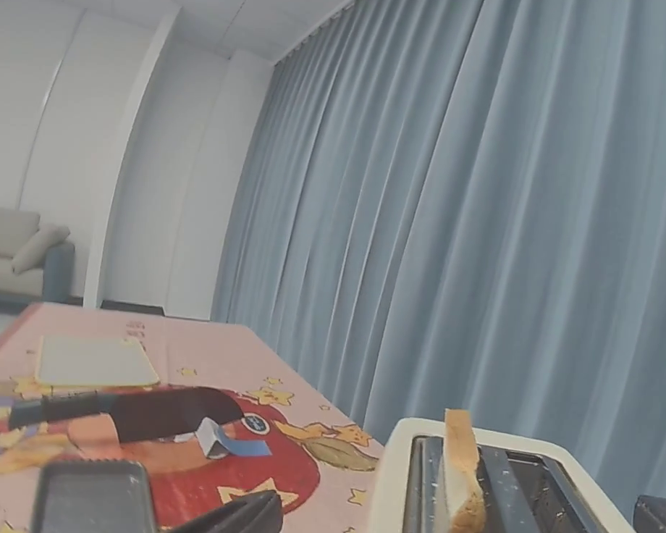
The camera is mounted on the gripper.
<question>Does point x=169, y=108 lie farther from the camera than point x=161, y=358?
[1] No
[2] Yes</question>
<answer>2</answer>
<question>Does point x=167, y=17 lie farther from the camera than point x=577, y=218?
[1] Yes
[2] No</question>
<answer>1</answer>
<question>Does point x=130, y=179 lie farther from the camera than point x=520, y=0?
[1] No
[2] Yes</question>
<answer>2</answer>
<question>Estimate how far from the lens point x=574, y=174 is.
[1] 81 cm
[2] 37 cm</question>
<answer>1</answer>
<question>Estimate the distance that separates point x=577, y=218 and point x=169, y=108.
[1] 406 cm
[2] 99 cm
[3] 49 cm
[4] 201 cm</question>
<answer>1</answer>
